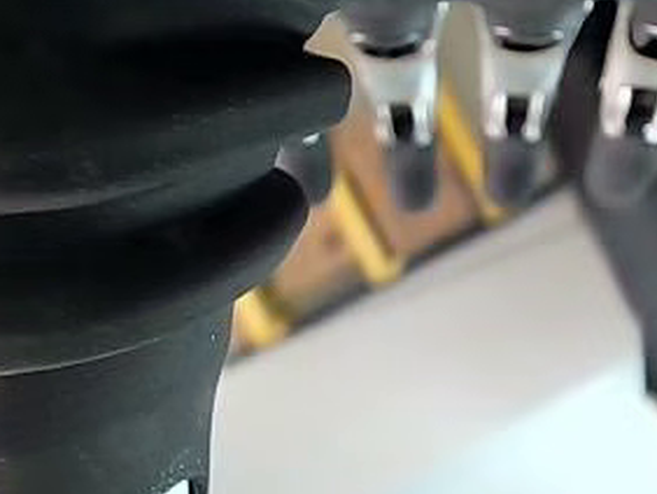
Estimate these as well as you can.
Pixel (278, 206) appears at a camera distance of 2.9 in.
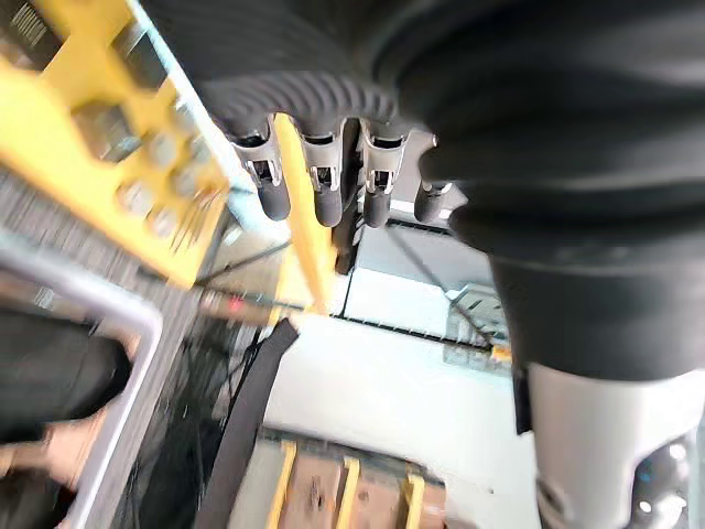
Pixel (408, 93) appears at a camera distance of 2.5 in.
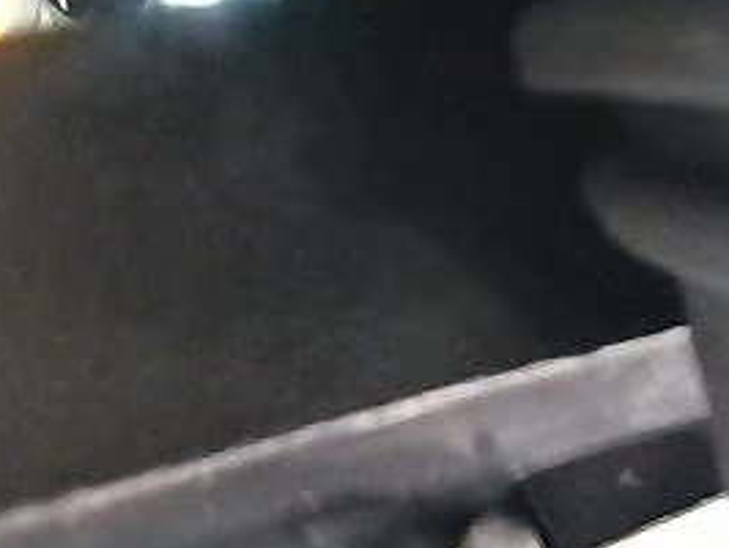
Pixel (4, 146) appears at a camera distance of 3.5 in.
